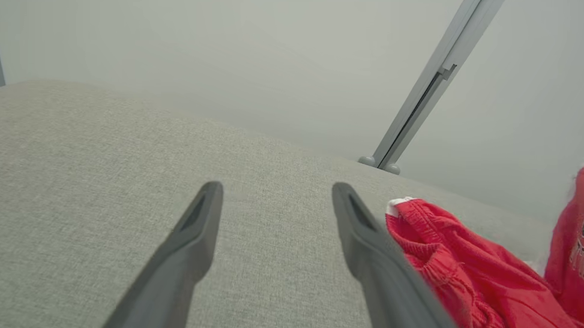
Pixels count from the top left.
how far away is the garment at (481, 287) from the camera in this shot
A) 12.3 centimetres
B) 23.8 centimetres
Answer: B
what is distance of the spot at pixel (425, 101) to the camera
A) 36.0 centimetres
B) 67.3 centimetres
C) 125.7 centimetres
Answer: B
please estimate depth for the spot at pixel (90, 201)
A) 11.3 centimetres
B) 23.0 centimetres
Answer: B
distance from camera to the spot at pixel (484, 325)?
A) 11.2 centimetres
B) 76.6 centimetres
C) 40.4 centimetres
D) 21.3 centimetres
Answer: D
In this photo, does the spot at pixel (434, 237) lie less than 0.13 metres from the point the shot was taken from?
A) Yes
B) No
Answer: B
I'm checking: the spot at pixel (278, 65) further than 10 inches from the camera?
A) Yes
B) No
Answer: A
